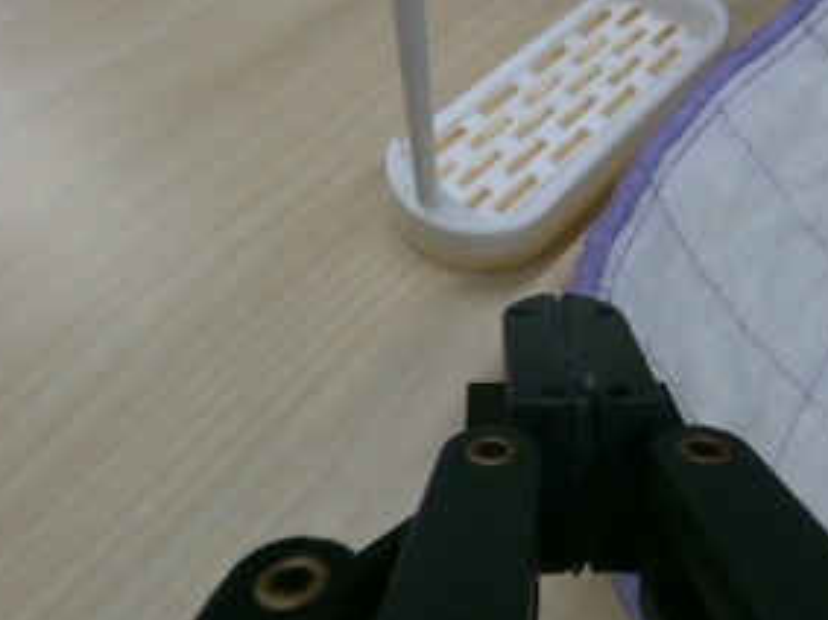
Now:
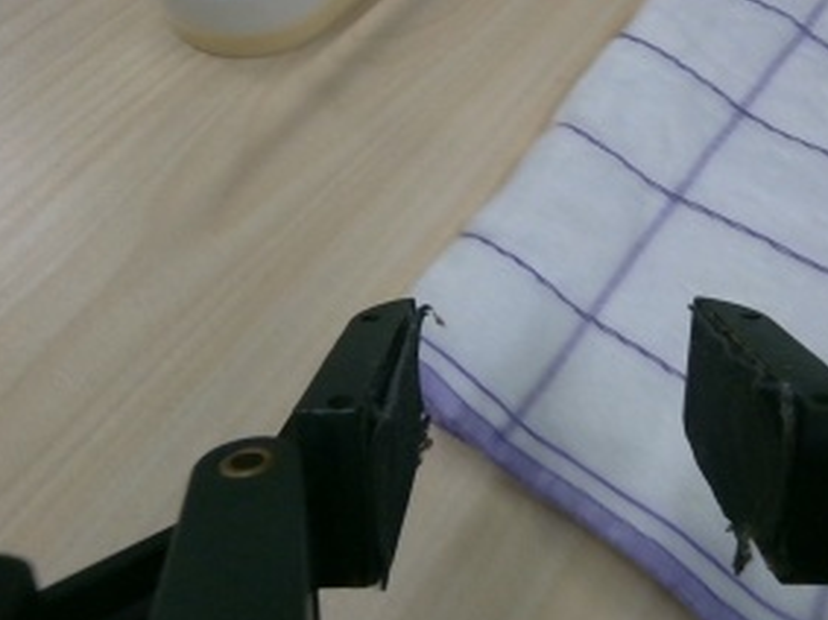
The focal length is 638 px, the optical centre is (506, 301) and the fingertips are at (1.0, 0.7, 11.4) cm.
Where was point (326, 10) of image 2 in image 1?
[546, 237]
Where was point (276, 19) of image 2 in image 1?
[510, 248]
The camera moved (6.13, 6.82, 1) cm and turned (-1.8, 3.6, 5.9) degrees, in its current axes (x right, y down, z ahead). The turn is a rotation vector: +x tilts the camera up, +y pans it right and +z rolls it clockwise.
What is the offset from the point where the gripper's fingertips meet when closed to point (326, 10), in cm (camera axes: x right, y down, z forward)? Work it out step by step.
Same point in image 1: (546, 237)
Lens distortion: small
With the camera's turn undone = (546, 237) rotated by (1.8, -3.6, -5.9) degrees = (498, 215)
Shift in y = 215 - 10 = 205 px
Pixels from centre = 215 - 301 = -86 px
Depth = (focal length * move down - pixels from centre * move ahead) / shift = (638 * 6.82 - (-86) * 1) / 205 = (4351.16 - (-86)) / 205 = 4437.16 / 205 = 21.6 cm
Right of the camera = (x - centre x) * depth / focal length = (326 - 506) * 21.6 / 638 = -6.1 cm
Down from the camera = (y - centre y) * depth / focal length = (10 - 301) * 21.6 / 638 = -9.9 cm
Offset = (right, down, depth) - fingertips = (-6.1, -9.9, 21.6) - (1.0, 0.7, 11.4) = (-7.1, -10.6, 10.2) cm
Between the fingers? no
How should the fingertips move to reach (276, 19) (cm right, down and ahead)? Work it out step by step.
Same point in image 1: (510, 248)
Lens distortion: small
With the camera's turn undone = (510, 248) rotated by (1.8, -3.6, -5.9) degrees = (463, 230)
Shift in y = 230 - 19 = 211 px
Pixels from centre = 230 - 301 = -71 px
Depth = (focal length * move down - pixels from centre * move ahead) / shift = (638 * 6.82 - (-71) * 1) / 211 = (4351.16 - (-71)) / 211 = 4422.16 / 211 = 21.0 cm
Right of the camera ≈ -7.6 cm
Down from the camera ≈ -9.4 cm
Offset = (right, down, depth) - fingertips = (-7.6, -9.4, 21.0) - (1.0, 0.7, 11.4) = (-8.6, -10.1, 9.6) cm
Between the fingers? no
